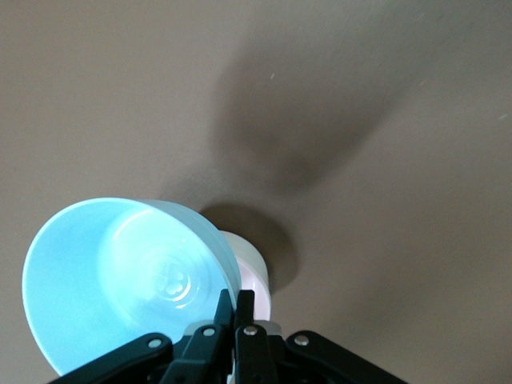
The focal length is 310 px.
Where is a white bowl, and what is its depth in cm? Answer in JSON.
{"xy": [247, 250], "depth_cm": 28.5}
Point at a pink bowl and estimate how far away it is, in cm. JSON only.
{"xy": [258, 282], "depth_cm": 25.7}
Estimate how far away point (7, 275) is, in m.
0.390
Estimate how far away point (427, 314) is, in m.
0.300
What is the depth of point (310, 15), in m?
0.216
